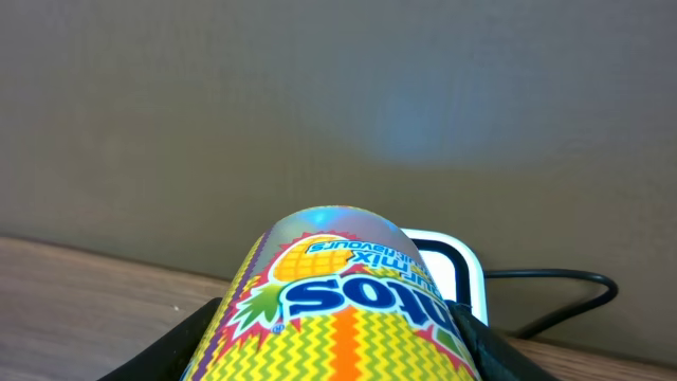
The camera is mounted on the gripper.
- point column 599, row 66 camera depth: 0.148 meters
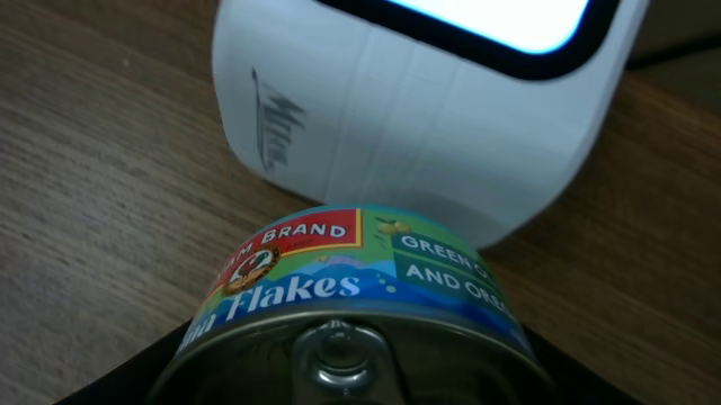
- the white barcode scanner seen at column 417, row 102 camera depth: 0.078 meters
